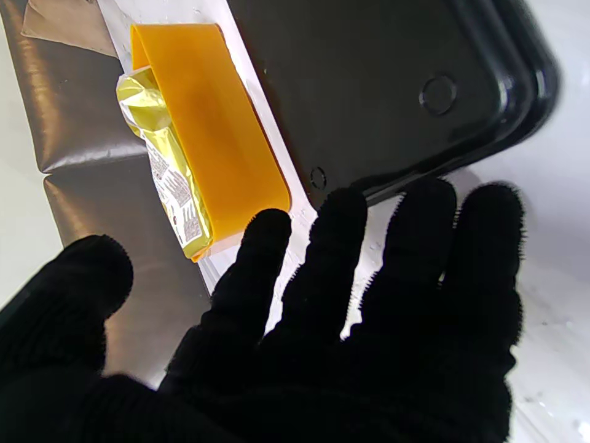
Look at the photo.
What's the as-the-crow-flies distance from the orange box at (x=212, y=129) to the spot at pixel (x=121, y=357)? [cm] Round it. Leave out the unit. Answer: 41
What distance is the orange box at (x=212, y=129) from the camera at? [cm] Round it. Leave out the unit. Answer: 21
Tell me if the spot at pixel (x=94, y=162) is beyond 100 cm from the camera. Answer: No.
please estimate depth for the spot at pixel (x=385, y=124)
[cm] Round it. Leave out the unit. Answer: 13
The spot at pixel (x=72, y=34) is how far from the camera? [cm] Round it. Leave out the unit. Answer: 58
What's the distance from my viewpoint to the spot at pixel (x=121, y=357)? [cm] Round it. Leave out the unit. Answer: 46
